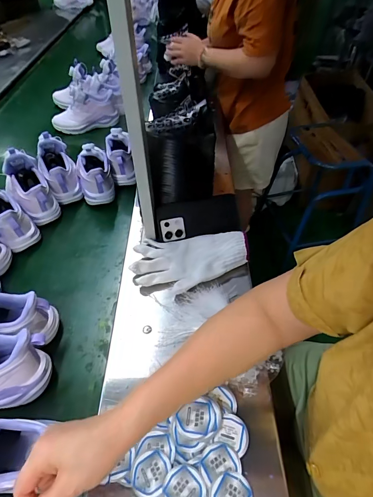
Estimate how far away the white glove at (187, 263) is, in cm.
56.9
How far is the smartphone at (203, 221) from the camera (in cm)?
62.1
